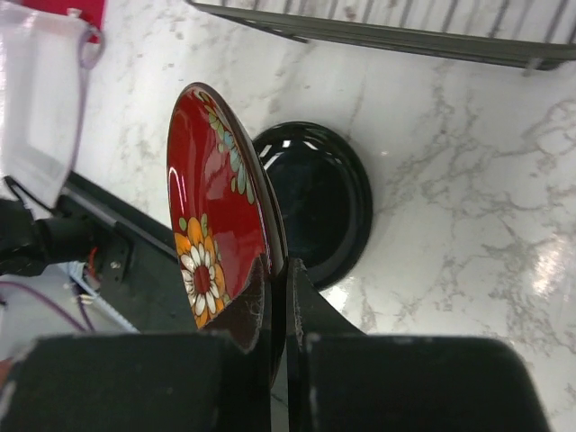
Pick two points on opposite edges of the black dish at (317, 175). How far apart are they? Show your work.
Real span: about 13.2 cm
Edges: (298, 121), (346, 273)
Span in pixels = sqrt((346 - 298)^2 + (273 - 121)^2) = 159 px
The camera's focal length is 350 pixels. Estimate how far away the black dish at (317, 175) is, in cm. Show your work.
Depth = focal length * real span / span in pixels = 350 * 13.2 / 159 = 29.1 cm
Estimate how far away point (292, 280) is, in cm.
11.3
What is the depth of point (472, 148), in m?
0.246
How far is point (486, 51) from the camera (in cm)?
17.8
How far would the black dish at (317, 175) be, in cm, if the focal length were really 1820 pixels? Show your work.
Depth = focal length * real span / span in pixels = 1820 * 13.2 / 159 = 151.1 cm
